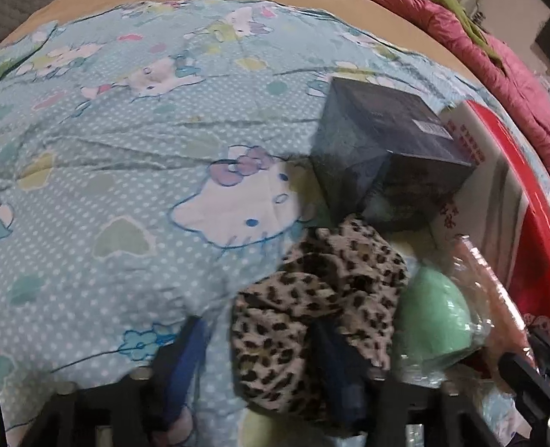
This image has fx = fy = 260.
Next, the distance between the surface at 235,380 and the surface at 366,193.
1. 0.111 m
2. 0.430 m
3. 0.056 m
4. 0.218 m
1.
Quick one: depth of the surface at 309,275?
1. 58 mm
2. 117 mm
2.
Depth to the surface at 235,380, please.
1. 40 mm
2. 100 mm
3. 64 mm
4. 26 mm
2.
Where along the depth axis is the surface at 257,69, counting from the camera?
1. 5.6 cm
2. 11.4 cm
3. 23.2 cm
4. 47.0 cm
3.
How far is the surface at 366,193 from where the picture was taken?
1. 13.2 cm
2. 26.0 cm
1.
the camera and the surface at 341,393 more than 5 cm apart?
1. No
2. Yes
2.
